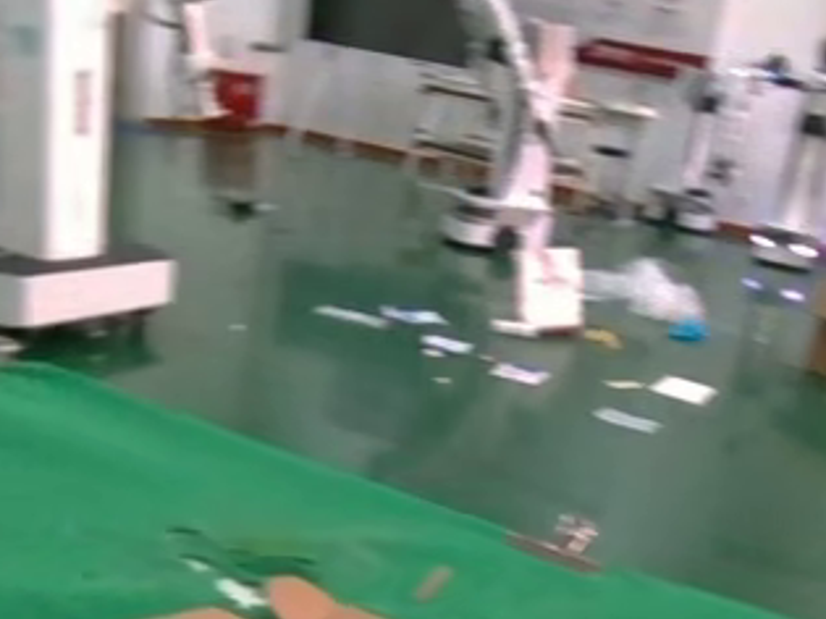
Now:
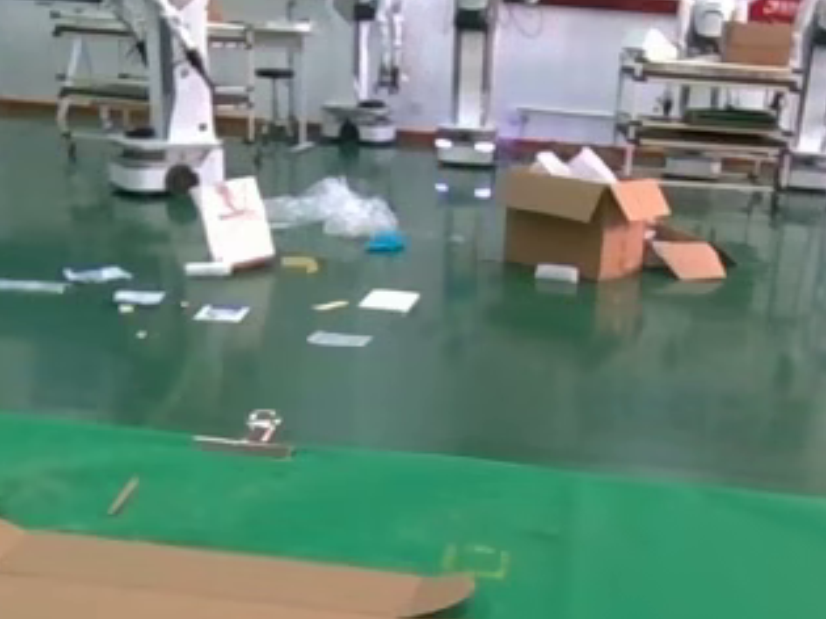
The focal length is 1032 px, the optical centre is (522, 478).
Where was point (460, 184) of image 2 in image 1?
[771, 284]
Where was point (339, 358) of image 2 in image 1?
[621, 437]
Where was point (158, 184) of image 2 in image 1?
[484, 240]
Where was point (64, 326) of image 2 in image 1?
[370, 356]
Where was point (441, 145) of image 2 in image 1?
[758, 242]
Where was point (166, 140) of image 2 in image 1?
[500, 200]
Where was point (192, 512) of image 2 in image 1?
[495, 618]
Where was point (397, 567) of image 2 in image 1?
out of view
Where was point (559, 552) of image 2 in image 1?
out of view
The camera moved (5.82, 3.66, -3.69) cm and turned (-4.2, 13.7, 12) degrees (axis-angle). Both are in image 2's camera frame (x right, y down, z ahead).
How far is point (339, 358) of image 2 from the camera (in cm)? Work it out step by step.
Match in image 1: (621, 437)
Lens distortion: small
With the camera's turn undone = (621, 437) rotated by (4.2, -13.7, -12) degrees = (356, 367)
Shift in x = 356 − 339 = 17 px
Pixels from centre = 356 − 522 = -166 px
Depth = (focal length × move right − pixels from centre × move ahead) ÷ shift = (1032 × 5.82 − (-166) × (-3.69)) ÷ 17 = (6006.24 − 612.54) ÷ 17 = 5393.7 ÷ 17 = 317.3 cm
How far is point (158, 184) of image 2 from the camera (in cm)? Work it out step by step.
Match in image 1: (484, 240)
Lens distortion: small
With the camera's turn undone = (484, 240) rotated by (4.2, -13.7, -12) degrees = (167, 187)
Shift in x = 167 − 158 = 9 px, too small to triangulate
Estimated depth ≈ 469.3 cm
